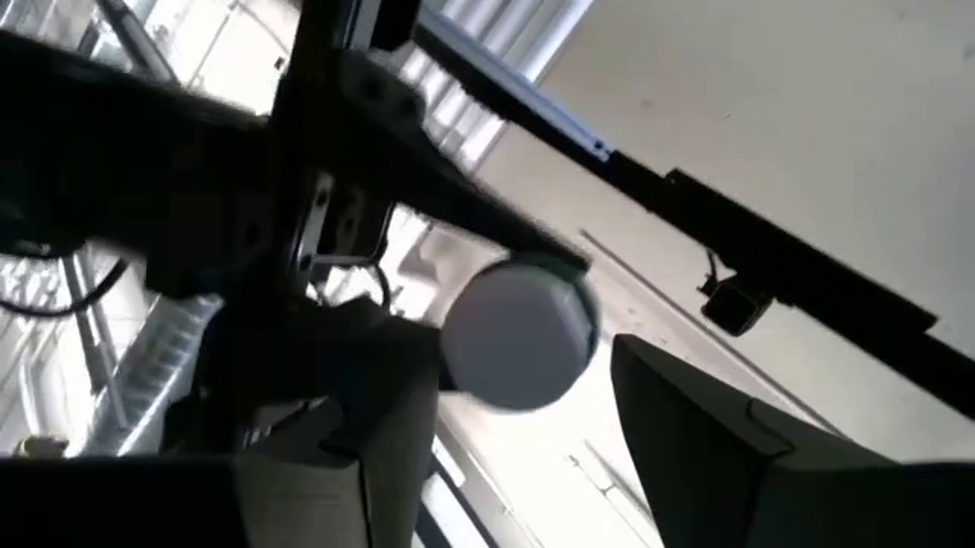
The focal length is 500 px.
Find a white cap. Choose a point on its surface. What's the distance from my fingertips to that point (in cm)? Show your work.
Where the fingertips would meet: pixel (533, 354), depth ≈ 10.9 cm
White cap: pixel (520, 334), depth ≈ 9.3 cm
Ahead = object depth - fingertip depth = 9.3 - 10.9 = -1.6 cm
Right of the fingertips ≈ -0.4 cm
Down from the fingertips ≈ -0.7 cm
Total distance = √(ahead² + right² + down²) = √((-1.6)² + (-0.4)² + (-0.7)²) = 1.8 cm
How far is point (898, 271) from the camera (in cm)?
169.7
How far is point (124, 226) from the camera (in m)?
0.133
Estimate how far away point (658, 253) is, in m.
2.050
